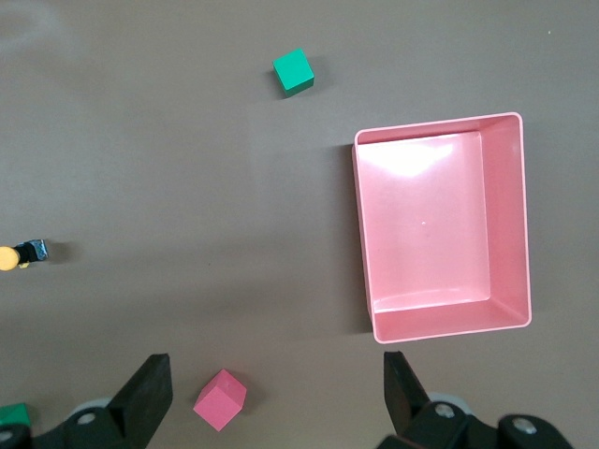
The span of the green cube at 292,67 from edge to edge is 5.2 centimeters.
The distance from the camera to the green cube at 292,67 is 55.6 centimeters.
